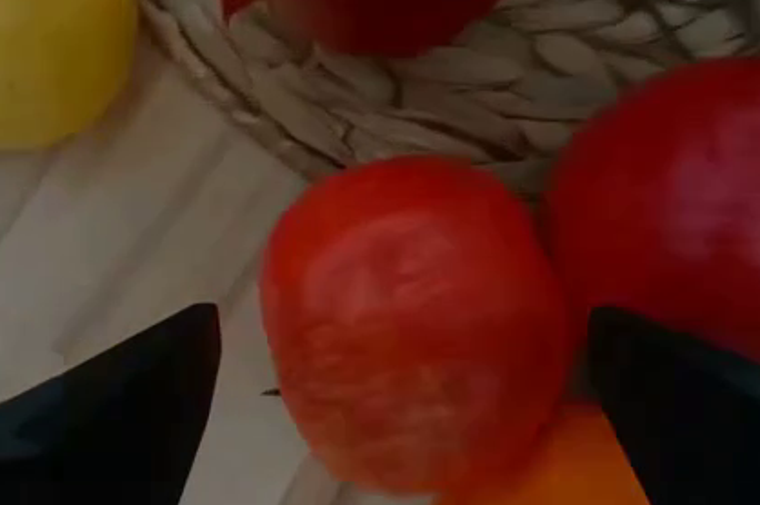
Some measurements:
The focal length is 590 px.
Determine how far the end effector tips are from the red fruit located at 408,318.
3 mm
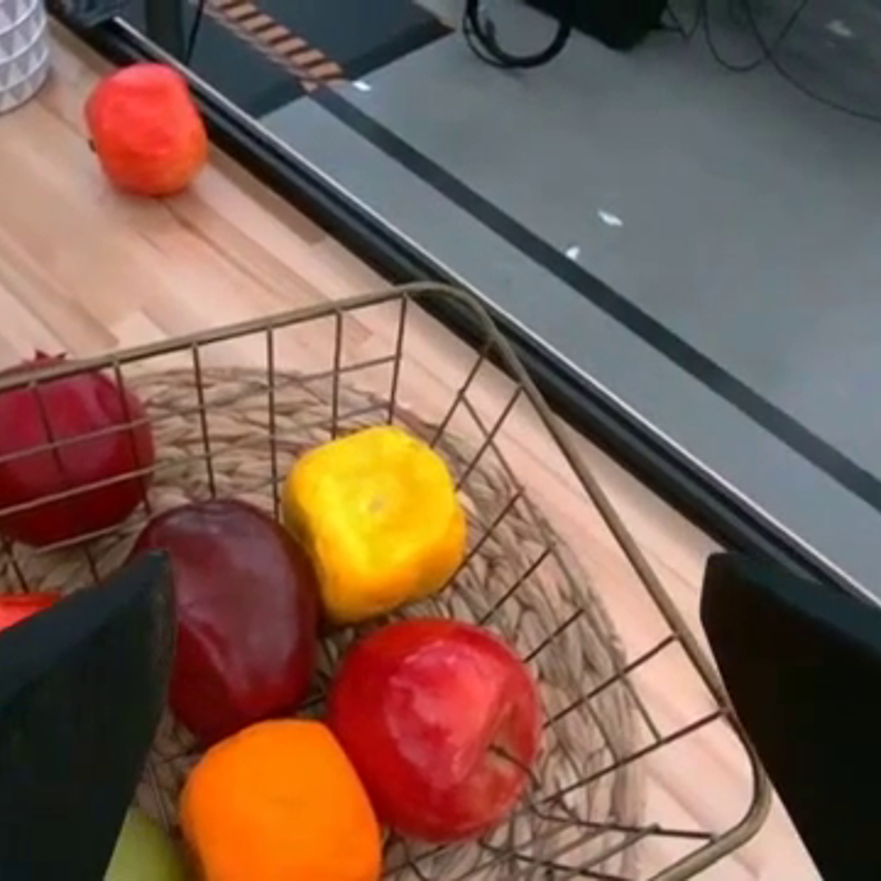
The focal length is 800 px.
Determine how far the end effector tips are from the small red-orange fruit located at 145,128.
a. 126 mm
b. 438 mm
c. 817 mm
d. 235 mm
b.
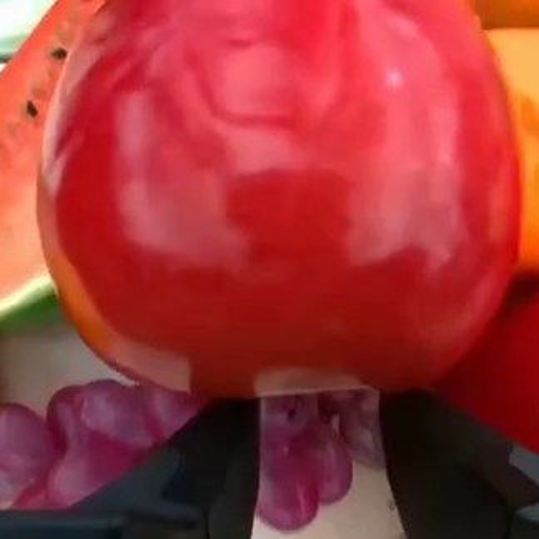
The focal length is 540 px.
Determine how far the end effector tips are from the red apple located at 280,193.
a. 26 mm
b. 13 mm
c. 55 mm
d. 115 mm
c.
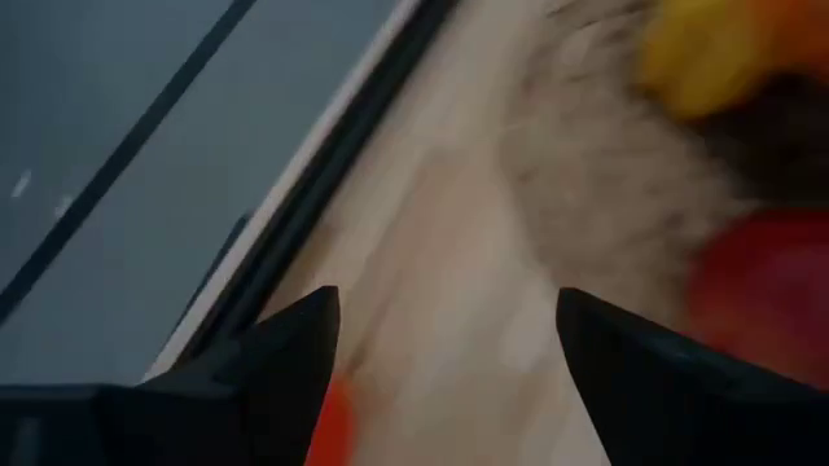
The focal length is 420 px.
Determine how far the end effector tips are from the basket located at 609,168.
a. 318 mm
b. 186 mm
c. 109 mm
b.
